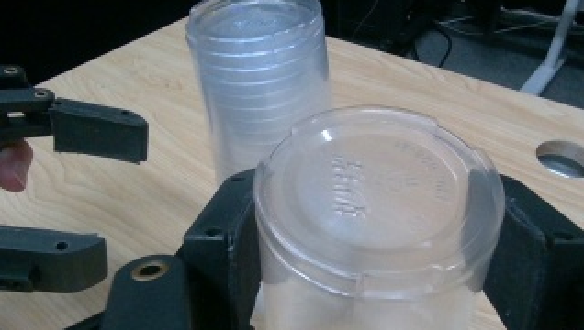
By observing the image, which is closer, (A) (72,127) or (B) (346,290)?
(B) (346,290)

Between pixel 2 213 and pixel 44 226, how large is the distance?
45mm

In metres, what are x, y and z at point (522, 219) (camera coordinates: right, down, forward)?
(0.045, 0.010, 0.073)

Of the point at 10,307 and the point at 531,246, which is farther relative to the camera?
the point at 10,307

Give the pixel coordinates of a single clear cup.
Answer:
(377, 237)

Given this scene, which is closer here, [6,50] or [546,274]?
[546,274]

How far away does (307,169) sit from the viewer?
80 mm

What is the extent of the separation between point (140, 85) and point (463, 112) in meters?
0.367

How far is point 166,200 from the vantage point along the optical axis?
13.47 inches

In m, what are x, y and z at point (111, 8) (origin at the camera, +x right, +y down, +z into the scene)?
(-0.468, -0.408, 1.099)

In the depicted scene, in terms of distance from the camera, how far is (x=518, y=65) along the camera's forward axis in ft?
5.121

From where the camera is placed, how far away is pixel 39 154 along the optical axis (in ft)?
1.332

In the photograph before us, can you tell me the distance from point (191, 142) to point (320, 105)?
26.5cm

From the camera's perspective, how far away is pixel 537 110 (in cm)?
38.1

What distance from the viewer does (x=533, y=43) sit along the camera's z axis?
167.8 centimetres

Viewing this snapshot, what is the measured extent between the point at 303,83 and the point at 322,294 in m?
0.093

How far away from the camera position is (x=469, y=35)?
1777mm

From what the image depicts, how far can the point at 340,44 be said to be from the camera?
524 mm
